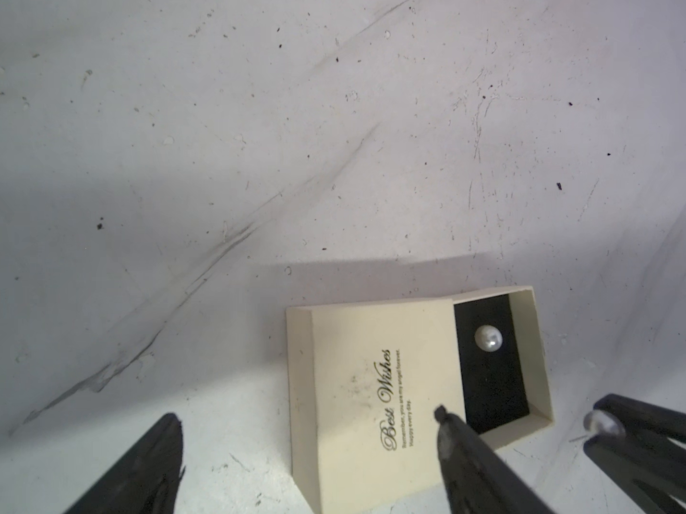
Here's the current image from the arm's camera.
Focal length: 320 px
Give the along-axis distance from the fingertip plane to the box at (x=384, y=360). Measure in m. 0.048 m
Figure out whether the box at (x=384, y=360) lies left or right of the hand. right
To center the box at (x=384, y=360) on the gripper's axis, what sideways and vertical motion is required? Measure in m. 0.031 m to the right; 0.020 m down
